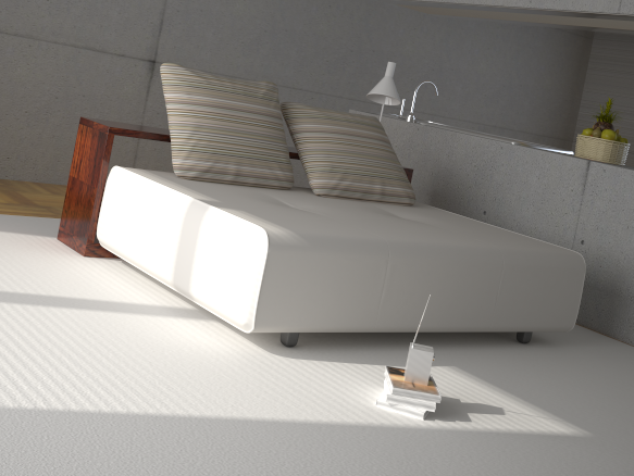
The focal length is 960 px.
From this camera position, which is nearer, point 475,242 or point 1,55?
point 475,242

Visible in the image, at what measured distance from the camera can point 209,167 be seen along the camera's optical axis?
520 centimetres

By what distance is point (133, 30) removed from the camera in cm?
766

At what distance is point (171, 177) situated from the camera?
5139 mm

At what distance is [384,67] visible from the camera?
926 cm

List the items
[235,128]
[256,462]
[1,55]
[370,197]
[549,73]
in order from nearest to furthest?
[256,462] < [235,128] < [370,197] < [1,55] < [549,73]

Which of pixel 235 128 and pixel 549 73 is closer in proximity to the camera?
pixel 235 128

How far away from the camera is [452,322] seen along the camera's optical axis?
4.76 metres

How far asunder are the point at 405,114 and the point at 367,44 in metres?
0.89

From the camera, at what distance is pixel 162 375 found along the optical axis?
3.62m

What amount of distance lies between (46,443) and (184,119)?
106 inches

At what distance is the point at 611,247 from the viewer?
19.4ft

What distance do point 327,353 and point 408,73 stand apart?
5.62m

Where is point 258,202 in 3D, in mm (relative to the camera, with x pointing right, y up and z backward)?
(-292, 178, -4820)

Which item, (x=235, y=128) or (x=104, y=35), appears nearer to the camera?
(x=235, y=128)

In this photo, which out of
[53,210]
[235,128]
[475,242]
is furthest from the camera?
[53,210]

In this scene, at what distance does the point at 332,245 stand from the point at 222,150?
1298 millimetres

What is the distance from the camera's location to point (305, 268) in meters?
4.15

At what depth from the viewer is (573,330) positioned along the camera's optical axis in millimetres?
5858

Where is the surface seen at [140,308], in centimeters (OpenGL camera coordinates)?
(-80, -31, -448)

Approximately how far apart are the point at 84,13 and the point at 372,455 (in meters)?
5.21

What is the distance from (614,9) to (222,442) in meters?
4.12

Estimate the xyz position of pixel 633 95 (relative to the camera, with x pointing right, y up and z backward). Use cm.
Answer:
(353, 158, -1054)
